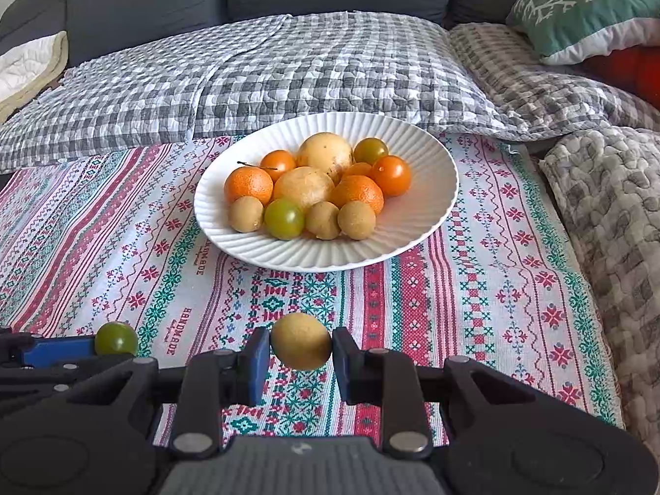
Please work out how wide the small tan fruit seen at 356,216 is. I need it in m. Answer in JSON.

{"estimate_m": 0.025}

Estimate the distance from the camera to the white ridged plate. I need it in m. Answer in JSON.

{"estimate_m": 0.249}

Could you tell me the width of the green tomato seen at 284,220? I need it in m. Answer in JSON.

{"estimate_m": 0.030}

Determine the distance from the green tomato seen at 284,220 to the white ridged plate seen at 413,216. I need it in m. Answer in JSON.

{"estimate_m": 0.091}

